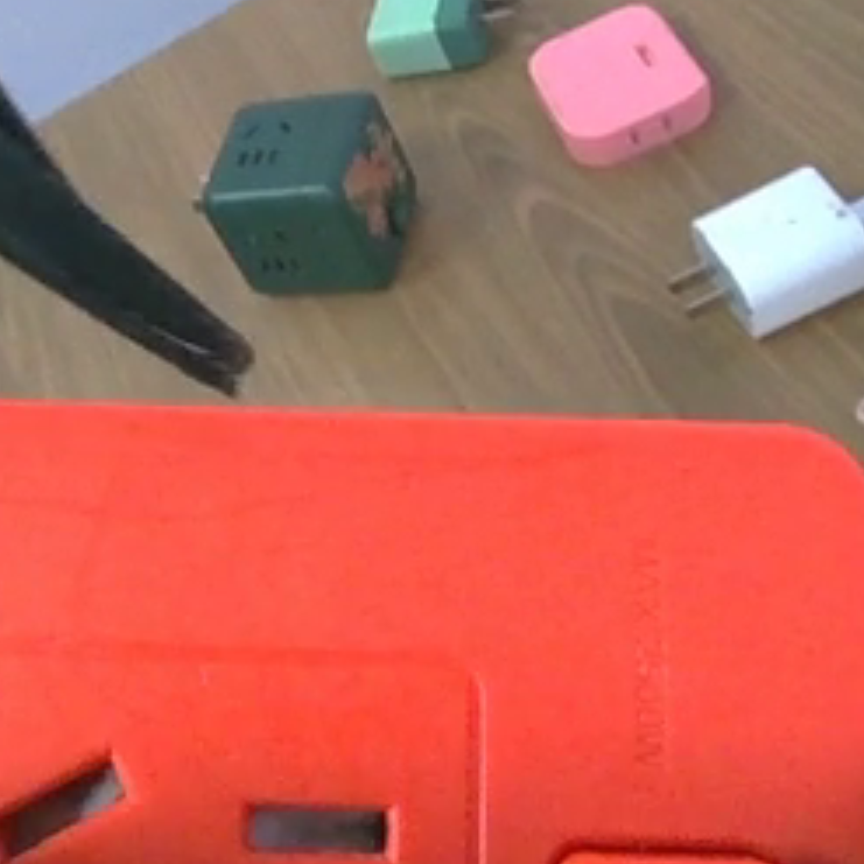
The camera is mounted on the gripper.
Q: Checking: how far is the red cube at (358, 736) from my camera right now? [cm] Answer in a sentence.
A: The z-distance from the camera to the red cube at (358, 736) is 7.6 centimeters.
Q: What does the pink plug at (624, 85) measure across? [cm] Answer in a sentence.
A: The pink plug at (624, 85) is approximately 5.6 centimeters in width.
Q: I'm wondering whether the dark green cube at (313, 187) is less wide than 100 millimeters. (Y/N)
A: Y
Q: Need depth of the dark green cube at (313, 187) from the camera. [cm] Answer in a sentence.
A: The camera is separated from the dark green cube at (313, 187) by 47.4 centimeters.
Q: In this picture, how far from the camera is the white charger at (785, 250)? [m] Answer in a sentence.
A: The white charger at (785, 250) sits 0.419 meters from the camera.
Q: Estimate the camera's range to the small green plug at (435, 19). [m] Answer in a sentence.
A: From where the picture was taken, the small green plug at (435, 19) is about 0.564 meters away.
